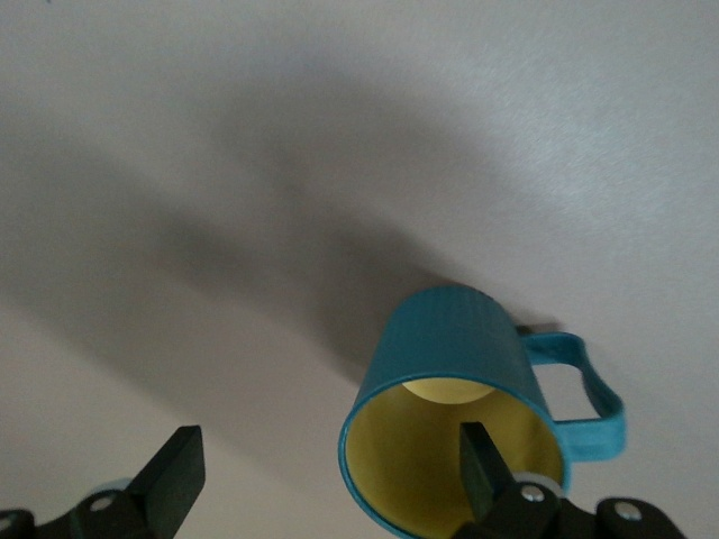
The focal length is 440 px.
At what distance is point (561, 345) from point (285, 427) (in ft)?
0.567

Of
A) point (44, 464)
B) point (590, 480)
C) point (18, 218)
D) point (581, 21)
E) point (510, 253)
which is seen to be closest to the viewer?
point (581, 21)

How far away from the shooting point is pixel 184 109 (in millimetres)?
226

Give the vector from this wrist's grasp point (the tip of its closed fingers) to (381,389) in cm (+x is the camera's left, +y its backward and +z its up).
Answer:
(-1.8, 1.0, 1.8)

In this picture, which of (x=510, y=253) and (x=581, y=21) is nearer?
(x=581, y=21)

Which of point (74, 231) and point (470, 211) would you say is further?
point (74, 231)

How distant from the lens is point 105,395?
301mm

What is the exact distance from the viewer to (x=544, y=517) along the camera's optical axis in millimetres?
96

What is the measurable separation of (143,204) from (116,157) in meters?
0.029

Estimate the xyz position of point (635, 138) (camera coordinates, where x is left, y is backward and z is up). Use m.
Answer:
(-0.120, -0.190, 0.059)

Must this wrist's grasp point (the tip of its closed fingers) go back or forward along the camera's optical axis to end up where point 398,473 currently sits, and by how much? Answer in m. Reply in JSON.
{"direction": "forward", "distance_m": 0.032}

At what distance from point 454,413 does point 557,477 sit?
0.282ft

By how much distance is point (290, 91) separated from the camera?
21.3 centimetres

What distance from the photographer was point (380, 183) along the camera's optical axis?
0.716 ft

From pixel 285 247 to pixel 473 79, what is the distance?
4.96 inches

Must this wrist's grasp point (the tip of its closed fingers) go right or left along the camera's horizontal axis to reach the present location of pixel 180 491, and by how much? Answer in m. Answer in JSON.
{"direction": "left", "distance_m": 0.044}

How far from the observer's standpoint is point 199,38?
213 millimetres

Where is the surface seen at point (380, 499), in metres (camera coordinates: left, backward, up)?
(-0.007, -0.179, -0.094)

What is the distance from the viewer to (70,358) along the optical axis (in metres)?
0.297

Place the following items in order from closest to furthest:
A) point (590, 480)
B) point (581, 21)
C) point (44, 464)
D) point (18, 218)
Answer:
point (581, 21) → point (590, 480) → point (18, 218) → point (44, 464)

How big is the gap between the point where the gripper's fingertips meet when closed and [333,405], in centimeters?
10.5

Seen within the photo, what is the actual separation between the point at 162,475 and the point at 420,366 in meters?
0.087

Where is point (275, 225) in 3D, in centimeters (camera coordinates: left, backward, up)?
(4.7, -23.6, 2.5)

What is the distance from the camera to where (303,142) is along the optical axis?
0.719ft

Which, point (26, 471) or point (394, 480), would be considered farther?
point (26, 471)

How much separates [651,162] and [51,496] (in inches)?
18.50

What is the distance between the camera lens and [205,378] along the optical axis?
27.9 centimetres
